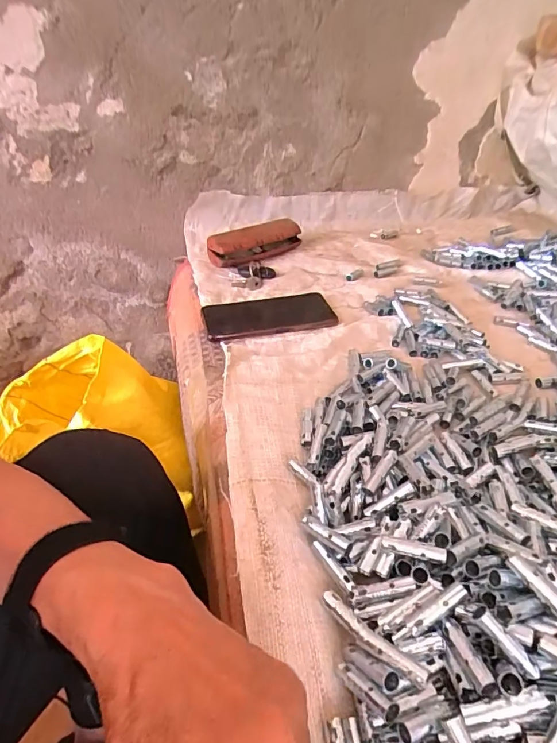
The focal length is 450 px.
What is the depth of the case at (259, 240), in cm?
72.9
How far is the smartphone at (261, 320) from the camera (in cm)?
58.8
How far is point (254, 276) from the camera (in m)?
0.663
